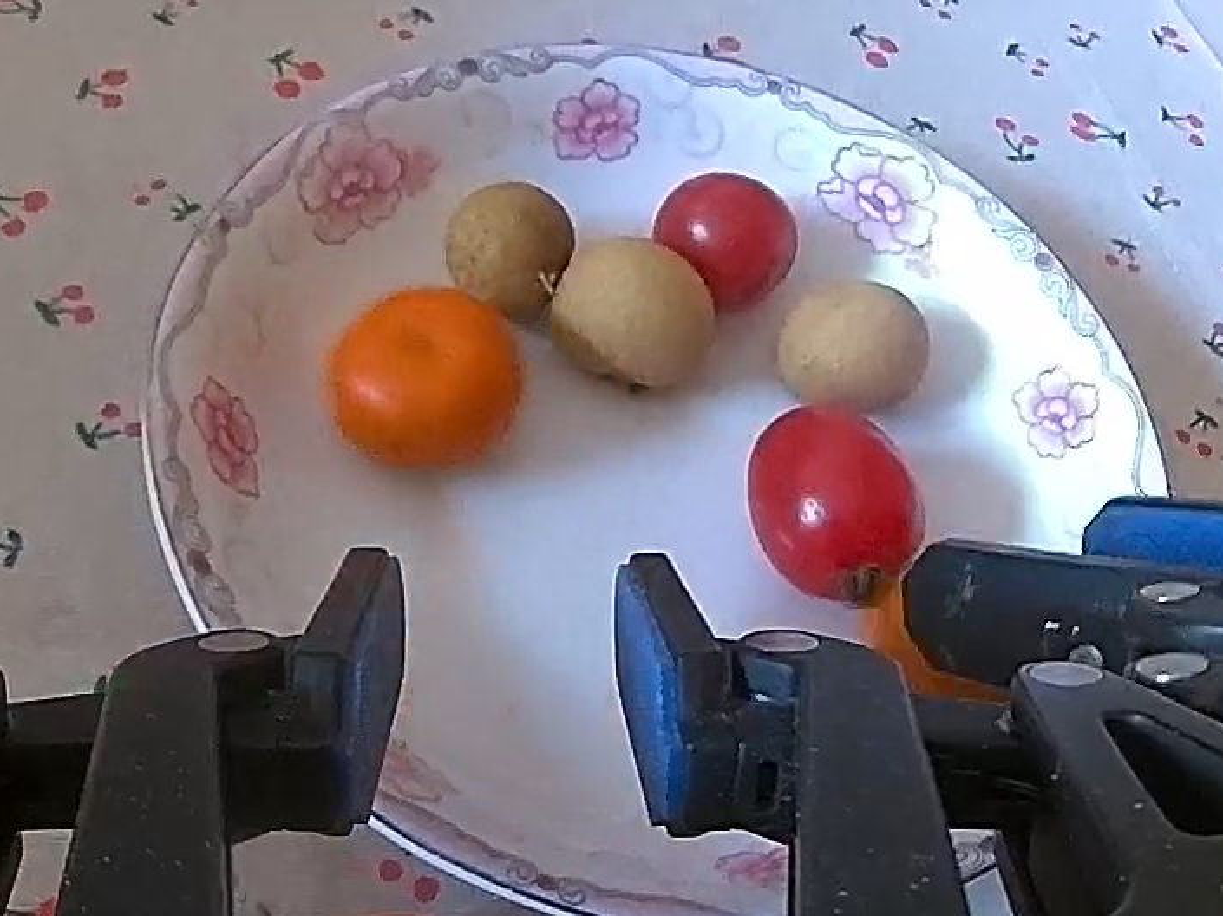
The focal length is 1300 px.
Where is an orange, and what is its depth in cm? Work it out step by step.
Pixel: (422, 384)
Edges: (327, 378), (521, 378)
Size in pixels = 521 - 327 = 194 px
True size: about 3.4 cm
Distance = focal length * true size / size in pixels = 1300 * 3.4 / 194 = 22.8 cm
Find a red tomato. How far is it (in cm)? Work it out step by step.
Pixel: (828, 486)
Edges: (771, 563), (890, 444)
Size in pixels = sqrt((890 - 771)^2 + (563 - 444)^2) = 168 px
True size: about 2.8 cm
Distance = focal length * true size / size in pixels = 1300 * 2.8 / 168 = 21.7 cm
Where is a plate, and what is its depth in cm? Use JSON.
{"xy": [509, 783], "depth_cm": 18.8}
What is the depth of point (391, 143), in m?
0.254
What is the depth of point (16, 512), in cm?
21.5
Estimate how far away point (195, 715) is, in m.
0.093
